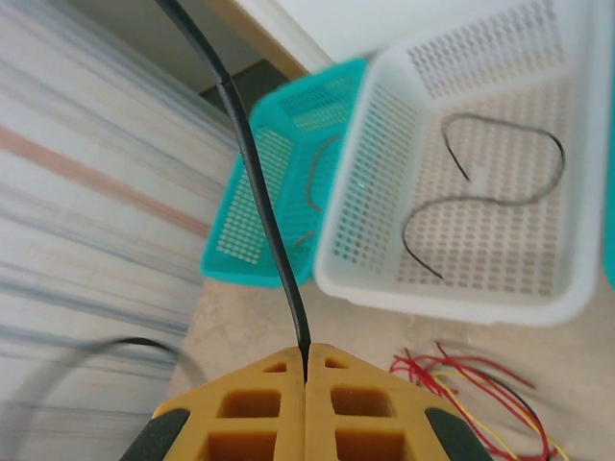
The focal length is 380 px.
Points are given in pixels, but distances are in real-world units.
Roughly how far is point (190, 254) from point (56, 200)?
284 millimetres

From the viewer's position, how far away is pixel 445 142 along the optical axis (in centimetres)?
49.3

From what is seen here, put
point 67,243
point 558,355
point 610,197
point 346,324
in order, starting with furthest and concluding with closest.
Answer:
1. point 67,243
2. point 346,324
3. point 558,355
4. point 610,197

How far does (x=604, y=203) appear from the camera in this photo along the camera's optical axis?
0.267 metres

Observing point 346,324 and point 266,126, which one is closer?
point 346,324

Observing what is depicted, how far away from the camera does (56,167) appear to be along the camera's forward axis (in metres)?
0.678

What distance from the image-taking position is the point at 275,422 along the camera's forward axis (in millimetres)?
61

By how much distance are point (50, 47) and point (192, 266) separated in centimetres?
49.3

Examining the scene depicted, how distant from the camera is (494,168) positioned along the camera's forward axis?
0.442 m

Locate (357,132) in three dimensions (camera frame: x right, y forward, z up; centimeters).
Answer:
(6.8, 49.0, 12.4)

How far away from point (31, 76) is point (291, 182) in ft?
1.607

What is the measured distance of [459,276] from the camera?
1.381ft

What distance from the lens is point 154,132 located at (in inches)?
31.54

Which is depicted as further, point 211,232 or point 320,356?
point 211,232

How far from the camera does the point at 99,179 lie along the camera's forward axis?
728mm

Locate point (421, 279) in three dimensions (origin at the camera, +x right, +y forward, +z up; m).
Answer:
(0.139, 0.453, -0.061)

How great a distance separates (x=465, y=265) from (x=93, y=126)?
0.699m
